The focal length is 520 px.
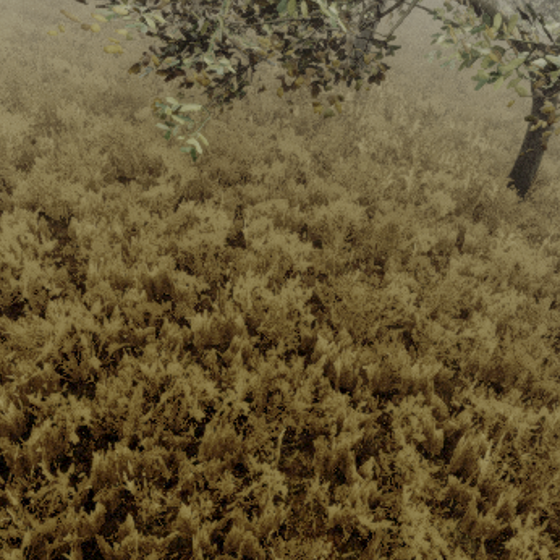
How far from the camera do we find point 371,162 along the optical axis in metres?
8.07

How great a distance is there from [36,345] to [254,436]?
1.96 metres

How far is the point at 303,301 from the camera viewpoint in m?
5.18

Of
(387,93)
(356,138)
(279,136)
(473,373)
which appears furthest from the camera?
(387,93)

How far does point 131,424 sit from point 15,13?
1141cm

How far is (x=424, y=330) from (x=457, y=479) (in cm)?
154

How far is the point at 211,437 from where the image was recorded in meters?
3.92

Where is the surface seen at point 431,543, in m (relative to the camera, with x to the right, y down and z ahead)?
(1.03, 1.77, 3.43)

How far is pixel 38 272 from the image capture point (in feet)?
16.0

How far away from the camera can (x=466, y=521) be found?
3763mm

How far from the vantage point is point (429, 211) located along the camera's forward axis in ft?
23.6

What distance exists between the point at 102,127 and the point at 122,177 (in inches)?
28.0

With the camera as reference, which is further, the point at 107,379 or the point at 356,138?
the point at 356,138

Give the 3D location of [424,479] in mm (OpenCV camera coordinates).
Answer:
(1019, 1386, 3535)

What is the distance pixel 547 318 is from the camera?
221 inches

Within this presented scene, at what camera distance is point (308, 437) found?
4339mm

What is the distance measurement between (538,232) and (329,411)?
4.99 m

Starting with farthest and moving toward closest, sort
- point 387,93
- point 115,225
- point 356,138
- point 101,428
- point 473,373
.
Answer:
point 387,93
point 356,138
point 115,225
point 473,373
point 101,428

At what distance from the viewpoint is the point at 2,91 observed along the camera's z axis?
8.10 metres

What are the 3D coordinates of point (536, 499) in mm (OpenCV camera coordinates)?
(1940, 1648, 3759)

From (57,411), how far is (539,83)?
4.97 m

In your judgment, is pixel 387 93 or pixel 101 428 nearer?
pixel 101 428

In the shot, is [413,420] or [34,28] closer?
[413,420]
